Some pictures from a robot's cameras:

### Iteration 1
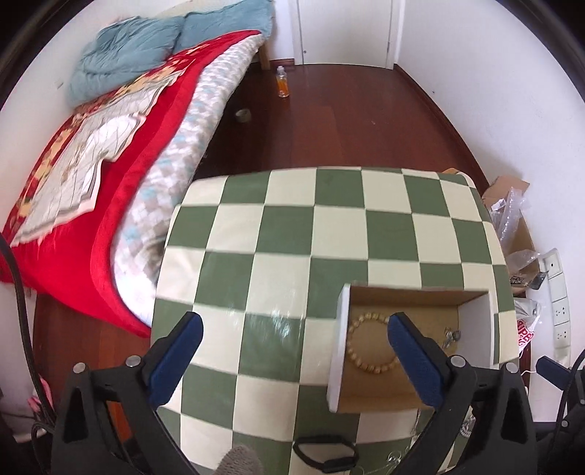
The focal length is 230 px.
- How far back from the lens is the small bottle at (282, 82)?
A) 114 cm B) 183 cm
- A
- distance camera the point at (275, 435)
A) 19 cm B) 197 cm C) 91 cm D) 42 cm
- A
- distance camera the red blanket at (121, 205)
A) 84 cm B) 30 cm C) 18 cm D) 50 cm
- B
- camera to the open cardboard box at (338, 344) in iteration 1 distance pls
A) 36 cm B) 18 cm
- B

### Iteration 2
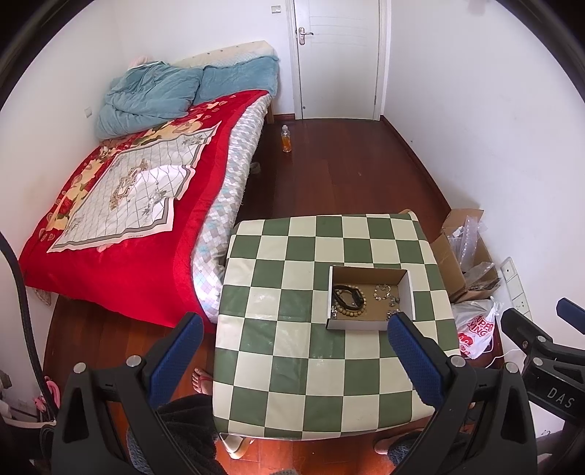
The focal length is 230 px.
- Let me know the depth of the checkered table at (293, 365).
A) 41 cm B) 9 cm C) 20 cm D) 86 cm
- A
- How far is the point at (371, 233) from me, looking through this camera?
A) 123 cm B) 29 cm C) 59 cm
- C
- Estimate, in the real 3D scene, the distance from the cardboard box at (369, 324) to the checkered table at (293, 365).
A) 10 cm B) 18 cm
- B
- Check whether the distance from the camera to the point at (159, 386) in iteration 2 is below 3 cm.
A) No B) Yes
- A
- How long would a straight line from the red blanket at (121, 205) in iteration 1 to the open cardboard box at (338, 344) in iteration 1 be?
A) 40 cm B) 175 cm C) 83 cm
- A
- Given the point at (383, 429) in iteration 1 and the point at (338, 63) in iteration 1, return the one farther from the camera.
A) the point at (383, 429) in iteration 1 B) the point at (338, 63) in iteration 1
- B
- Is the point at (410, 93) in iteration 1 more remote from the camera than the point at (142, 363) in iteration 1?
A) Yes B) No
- A
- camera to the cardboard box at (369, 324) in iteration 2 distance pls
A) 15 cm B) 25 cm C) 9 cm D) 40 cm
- D
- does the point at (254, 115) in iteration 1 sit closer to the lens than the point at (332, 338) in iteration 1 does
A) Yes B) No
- B
